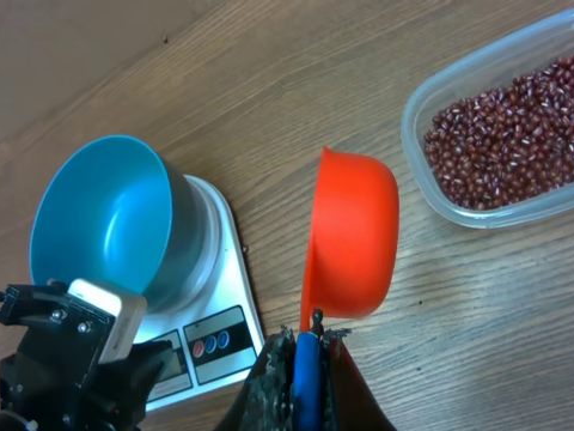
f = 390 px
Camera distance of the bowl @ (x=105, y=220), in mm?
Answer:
I'd estimate 416 mm.
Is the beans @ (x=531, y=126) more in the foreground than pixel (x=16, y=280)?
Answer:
yes
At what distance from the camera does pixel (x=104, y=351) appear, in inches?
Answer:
Estimated at 9.0 in.
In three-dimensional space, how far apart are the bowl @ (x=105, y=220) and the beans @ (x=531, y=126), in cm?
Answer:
roughly 39.8 cm
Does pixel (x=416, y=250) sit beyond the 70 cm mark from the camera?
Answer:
no
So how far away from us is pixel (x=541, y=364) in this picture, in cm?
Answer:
About 26.2 cm.
